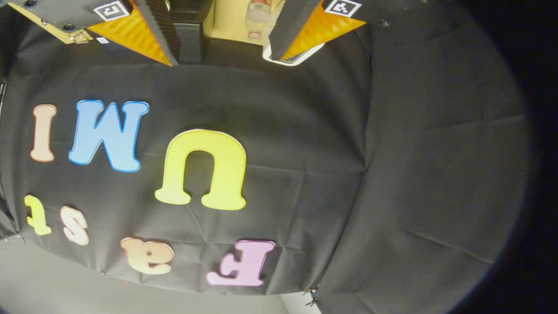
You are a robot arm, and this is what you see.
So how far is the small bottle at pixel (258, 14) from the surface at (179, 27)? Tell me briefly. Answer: Straight line: 19.8 cm.
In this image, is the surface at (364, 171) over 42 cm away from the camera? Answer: yes
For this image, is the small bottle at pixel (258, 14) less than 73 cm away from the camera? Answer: yes
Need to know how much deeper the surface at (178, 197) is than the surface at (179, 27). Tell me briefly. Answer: Looks like 36.7 cm.
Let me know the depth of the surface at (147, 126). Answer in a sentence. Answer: I'd estimate 63.1 cm.
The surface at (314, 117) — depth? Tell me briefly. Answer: Depth: 81.5 cm.
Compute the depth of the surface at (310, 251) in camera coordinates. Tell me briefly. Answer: Estimated at 93.4 cm.
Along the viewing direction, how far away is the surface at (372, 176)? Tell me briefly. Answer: Looks like 76.2 cm.
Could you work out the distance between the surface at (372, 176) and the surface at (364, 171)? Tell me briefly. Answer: 8.2 cm or so.
